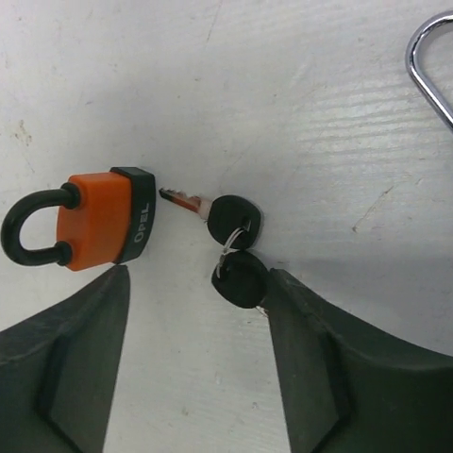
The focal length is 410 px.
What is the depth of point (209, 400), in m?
0.205
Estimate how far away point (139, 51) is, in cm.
19.3
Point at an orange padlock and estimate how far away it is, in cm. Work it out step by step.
Location: (104, 202)
Endpoints: (71, 177), (87, 267)
Size in pixels = √((87 − 71)² + (267 − 177)²) = 91 px
True size ≈ 4.0 cm
Depth = focal length × true size / size in pixels = 410 × 4.0 / 91 = 18.0 cm
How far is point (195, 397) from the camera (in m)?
0.209
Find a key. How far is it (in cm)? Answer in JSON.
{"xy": [229, 214], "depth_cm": 17.4}
